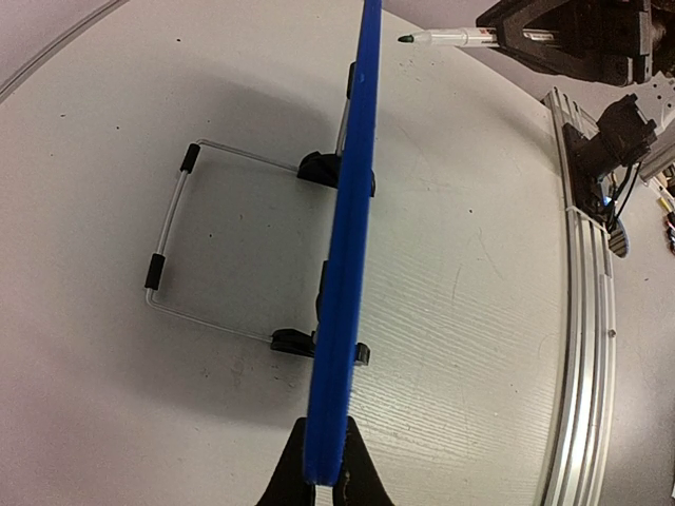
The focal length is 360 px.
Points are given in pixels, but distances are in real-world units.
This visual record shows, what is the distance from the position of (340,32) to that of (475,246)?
0.351m

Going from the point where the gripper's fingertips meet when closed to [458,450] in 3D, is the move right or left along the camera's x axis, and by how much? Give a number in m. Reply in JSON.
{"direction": "right", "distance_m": 0.110}

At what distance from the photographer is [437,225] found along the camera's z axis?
34.9 centimetres

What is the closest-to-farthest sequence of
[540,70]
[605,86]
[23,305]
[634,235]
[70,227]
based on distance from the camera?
[540,70]
[23,305]
[70,227]
[634,235]
[605,86]

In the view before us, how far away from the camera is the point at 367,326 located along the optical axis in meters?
0.285

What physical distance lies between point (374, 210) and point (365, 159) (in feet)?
0.892

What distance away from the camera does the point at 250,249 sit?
0.285 metres

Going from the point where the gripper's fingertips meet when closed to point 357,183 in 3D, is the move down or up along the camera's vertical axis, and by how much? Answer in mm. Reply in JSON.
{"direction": "up", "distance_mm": 63}

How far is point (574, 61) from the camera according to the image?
15.3cm

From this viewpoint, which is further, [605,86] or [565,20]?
[605,86]

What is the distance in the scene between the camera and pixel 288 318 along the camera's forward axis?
0.269 metres

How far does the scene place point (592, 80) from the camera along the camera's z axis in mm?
160

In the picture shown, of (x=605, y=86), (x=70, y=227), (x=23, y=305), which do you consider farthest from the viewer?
(x=605, y=86)

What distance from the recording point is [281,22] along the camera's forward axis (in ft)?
1.409

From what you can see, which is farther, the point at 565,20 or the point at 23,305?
the point at 23,305

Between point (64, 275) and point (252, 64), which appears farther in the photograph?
point (252, 64)

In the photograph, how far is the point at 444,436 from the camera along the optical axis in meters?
0.261

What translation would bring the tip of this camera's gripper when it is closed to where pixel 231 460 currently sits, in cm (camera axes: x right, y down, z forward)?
(-6.8, 9.8, 12.1)

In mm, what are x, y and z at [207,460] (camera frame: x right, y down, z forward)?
(-84, 149, 210)

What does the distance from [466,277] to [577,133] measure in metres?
0.425

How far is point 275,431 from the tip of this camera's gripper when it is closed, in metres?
0.164

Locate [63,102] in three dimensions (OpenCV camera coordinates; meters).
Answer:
(-0.284, -0.154, 0.291)

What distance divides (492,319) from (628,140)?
34.1 centimetres

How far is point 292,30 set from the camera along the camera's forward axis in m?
0.428

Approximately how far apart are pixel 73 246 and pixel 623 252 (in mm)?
693

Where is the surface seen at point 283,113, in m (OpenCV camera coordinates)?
(-0.047, -0.139, 0.355)

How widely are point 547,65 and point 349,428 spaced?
0.673 feet
